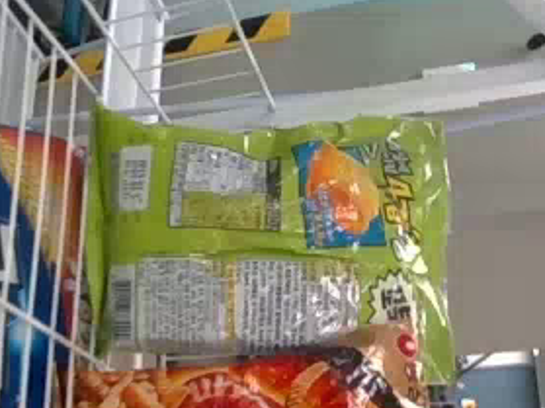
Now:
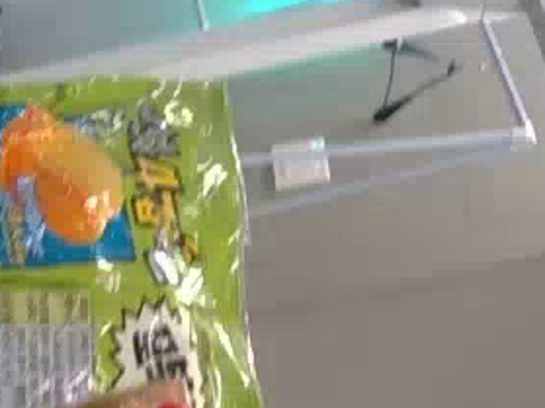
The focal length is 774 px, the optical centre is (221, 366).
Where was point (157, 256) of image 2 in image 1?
[397, 242]
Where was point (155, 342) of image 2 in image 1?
[393, 295]
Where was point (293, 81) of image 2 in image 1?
[450, 3]
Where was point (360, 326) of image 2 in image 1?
[492, 249]
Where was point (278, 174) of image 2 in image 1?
hidden
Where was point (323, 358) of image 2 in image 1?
[452, 276]
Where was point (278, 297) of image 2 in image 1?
hidden
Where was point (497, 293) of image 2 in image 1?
out of view
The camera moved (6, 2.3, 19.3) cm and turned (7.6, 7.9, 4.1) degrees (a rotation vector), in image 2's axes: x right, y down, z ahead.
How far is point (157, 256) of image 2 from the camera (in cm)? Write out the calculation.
In image 1: (397, 242)
Lens distortion: small
With the camera's turn undone = (397, 242) rotated by (-7.6, -7.9, -4.1) degrees = (281, 339)
Parallax in x = 281 − 157 = 124 px
Pixels from centre = 281 − 221 = 60 px
Depth = (focal length × move right − pixels from centre × move ahead) / parallax = (774 × 6 − 60 × 19.3) / 124 = (4644 − 1158) / 124 = 3486 / 124 = 28.1 cm
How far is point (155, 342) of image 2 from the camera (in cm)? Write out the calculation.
In image 1: (393, 295)
Lens distortion: small
With the camera's turn undone = (393, 295) rotated by (-7.6, -7.9, -4.1) degrees = (281, 390)
Parallax in x = 281 − 155 = 126 px
Pixels from centre = 281 − 221 = 60 px
Depth = (focal length × move right − pixels from centre × move ahead) / parallax = (774 × 6 − 60 × 19.3) / 126 = (4644 − 1158) / 126 = 3486 / 126 = 27.7 cm
